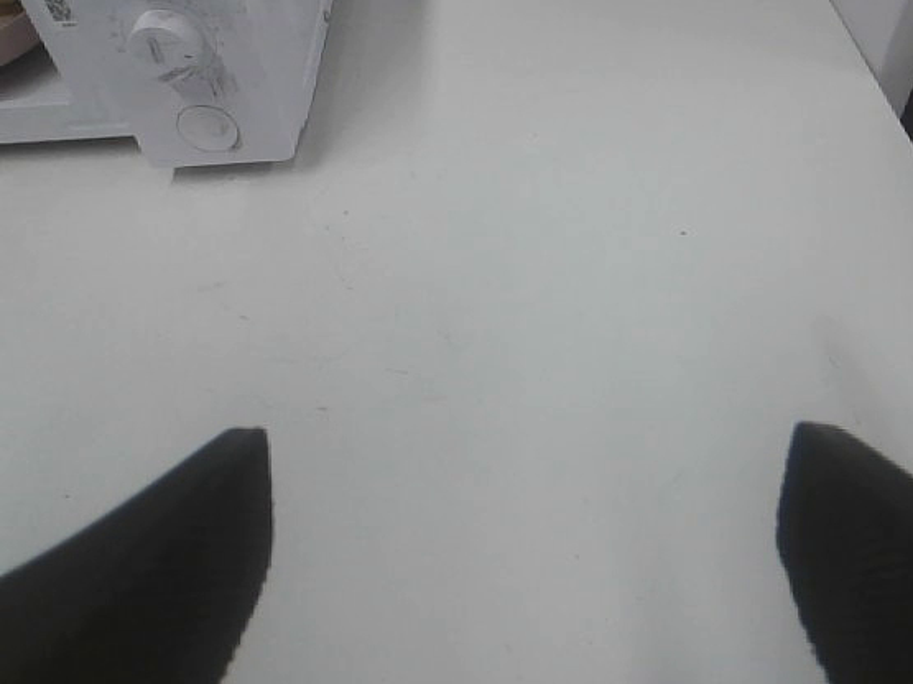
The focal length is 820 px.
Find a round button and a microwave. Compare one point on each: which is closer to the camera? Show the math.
Round button: pixel (209, 129), depth ≈ 50.6 cm
Microwave: pixel (176, 22), depth ≈ 44.2 cm
Depths: 44.2 < 50.6
Closer: microwave
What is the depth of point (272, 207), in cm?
52.3
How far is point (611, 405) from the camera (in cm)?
41.6
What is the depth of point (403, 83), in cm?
60.6
